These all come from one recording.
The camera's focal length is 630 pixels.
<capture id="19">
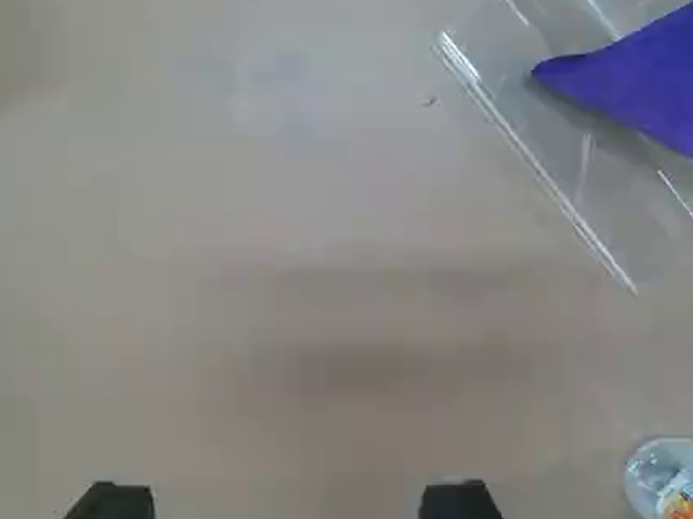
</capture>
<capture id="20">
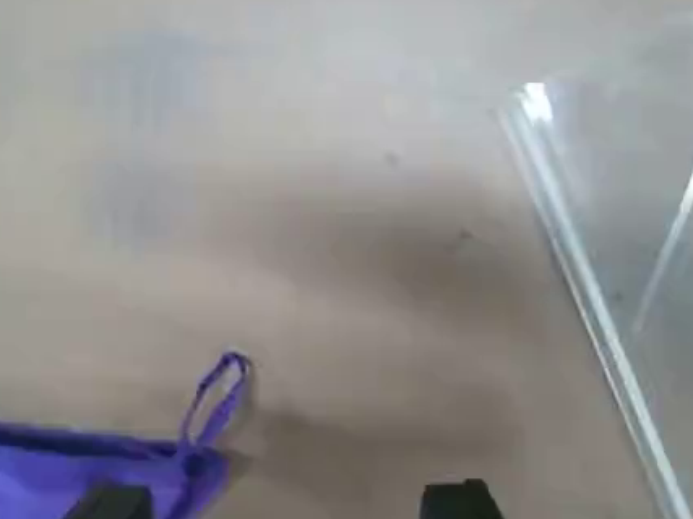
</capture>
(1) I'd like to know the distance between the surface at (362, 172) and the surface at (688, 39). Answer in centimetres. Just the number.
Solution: 11
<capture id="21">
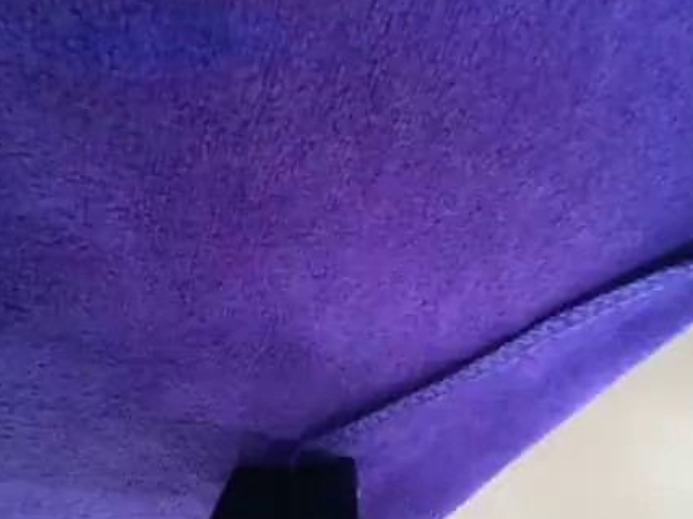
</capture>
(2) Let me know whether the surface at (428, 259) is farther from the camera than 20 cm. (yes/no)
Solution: No
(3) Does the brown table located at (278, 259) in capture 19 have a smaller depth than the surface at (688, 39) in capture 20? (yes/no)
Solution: No
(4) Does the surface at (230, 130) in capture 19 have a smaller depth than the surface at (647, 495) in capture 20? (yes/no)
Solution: No
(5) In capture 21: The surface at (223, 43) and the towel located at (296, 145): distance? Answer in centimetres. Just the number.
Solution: 2
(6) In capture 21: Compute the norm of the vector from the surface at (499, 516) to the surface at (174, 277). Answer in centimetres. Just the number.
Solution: 16
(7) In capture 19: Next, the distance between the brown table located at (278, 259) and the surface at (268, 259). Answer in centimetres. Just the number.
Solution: 1
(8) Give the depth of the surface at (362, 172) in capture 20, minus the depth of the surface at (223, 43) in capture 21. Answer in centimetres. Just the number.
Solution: 13
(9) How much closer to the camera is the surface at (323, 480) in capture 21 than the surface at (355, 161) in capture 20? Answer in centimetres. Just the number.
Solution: 8
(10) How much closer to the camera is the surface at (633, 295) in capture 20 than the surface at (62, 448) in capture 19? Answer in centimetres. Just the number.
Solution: 42
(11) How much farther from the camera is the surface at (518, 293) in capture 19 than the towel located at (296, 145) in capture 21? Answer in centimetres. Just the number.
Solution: 49
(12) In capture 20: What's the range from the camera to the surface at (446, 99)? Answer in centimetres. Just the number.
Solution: 22
